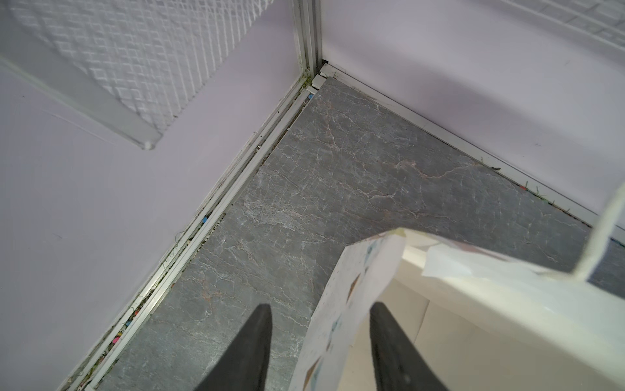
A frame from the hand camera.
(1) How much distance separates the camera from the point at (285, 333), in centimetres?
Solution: 32 cm.
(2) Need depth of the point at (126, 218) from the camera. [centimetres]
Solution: 30 cm.
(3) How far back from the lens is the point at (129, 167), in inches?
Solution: 10 in.
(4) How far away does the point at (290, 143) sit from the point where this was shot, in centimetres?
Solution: 39 cm.
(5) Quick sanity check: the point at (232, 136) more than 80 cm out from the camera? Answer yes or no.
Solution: No.
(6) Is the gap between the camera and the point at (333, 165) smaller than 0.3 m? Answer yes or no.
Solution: No.
